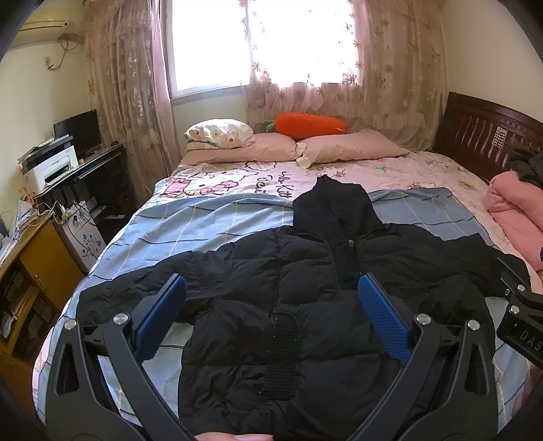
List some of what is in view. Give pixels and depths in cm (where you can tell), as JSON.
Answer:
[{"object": "desk", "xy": [91, 169]}, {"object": "bed", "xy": [210, 220], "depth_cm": 63.3}]

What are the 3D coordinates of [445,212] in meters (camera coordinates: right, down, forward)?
(0.651, -0.013, 0.576)

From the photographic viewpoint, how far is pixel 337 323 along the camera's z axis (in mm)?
303

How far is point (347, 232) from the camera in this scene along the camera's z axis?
0.517 meters

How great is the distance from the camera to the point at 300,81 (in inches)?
45.11

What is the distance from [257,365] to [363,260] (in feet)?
1.056

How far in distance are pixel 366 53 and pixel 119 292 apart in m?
1.727

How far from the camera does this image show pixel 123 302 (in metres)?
0.321

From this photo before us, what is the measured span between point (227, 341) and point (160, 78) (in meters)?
1.608

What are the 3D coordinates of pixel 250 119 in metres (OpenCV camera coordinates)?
(-0.135, -0.649, 1.284)

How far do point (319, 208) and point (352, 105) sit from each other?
1045 millimetres

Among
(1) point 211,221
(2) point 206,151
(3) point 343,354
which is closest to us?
(3) point 343,354

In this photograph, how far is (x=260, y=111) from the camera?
1.253 meters

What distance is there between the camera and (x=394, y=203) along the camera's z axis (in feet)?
2.171

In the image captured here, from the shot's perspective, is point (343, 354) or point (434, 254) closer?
point (343, 354)

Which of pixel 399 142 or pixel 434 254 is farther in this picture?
pixel 399 142

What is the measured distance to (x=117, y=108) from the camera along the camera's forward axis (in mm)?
1130

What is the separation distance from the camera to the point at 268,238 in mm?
499
